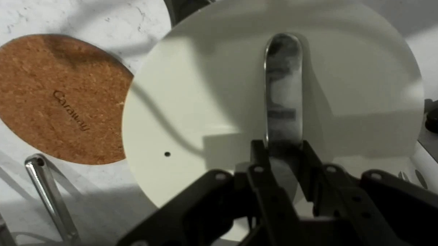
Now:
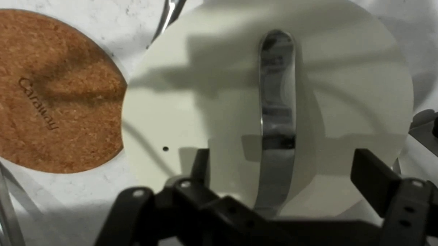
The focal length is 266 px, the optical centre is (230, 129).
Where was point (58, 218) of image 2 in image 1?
[96, 198]
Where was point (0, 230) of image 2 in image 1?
[53, 212]
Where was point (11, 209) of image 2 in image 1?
[58, 194]
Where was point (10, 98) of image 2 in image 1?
[47, 107]
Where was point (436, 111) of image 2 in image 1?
[433, 100]
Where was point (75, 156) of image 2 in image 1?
[106, 151]
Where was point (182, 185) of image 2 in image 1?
on the gripper
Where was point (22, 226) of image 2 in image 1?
[68, 205]
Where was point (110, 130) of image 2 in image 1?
hidden
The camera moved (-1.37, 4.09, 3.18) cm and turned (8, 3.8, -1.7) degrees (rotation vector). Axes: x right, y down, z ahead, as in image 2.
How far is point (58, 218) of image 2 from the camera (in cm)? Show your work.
In image 1: (96, 198)
Lens distortion: small
Corrected for the turn = (96, 198) rotated by (-8, -3.8, 1.7) degrees = (63, 238)
Disparity in y = 238 − 218 = 20 px
Pixels from centre = 238 − 129 = 109 px
Depth = (focal length × move down − pixels from centre × move ahead) / disparity = (266 × 4.09 − 109 × 3.18) / 20 = (1087.94 − 346.62) / 20 = 741.32 / 20 = 37.1 cm
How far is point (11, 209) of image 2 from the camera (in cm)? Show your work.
In image 1: (58, 194)
Lens distortion: small
Corrected for the turn = (58, 194) rotated by (-8, -3.8, 1.7) degrees = (20, 233)
Disparity in y = 233 − 209 = 24 px
Pixels from centre = 233 − 129 = 104 px
Depth = (focal length × move down − pixels from centre × move ahead) / disparity = (266 × 4.09 − 104 × 3.18) / 24 = (1087.94 − 330.72) / 24 = 757.22 / 24 = 31.6 cm
